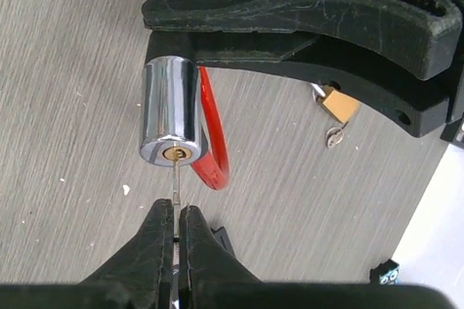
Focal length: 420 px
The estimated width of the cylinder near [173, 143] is 2.3 centimeters.
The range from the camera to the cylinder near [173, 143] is 16.1 centimeters.
